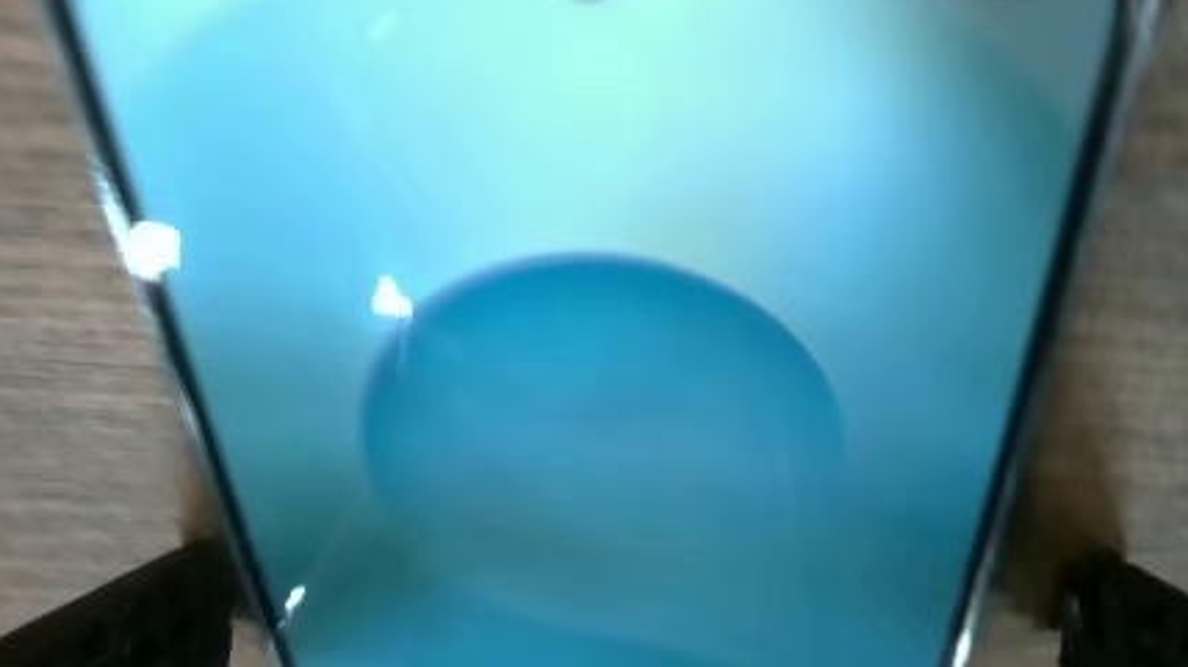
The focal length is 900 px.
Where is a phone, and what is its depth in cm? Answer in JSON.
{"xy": [596, 148], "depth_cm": 6.7}
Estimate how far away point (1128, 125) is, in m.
0.070
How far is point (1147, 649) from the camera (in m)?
0.085
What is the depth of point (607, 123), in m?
0.066
